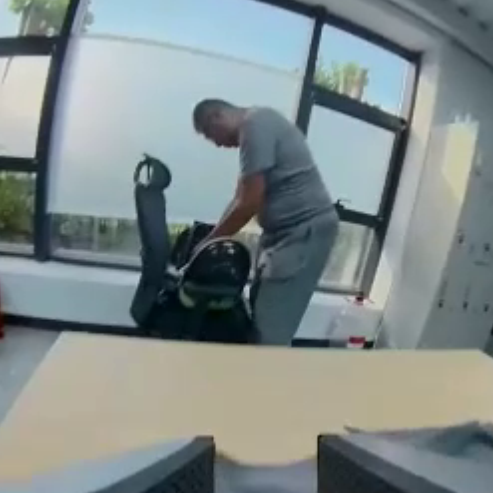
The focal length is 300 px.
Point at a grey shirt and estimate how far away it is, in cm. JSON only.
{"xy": [276, 148], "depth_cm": 115.5}
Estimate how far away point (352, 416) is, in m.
0.408
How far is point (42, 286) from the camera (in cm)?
164.9
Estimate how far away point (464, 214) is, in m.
1.653
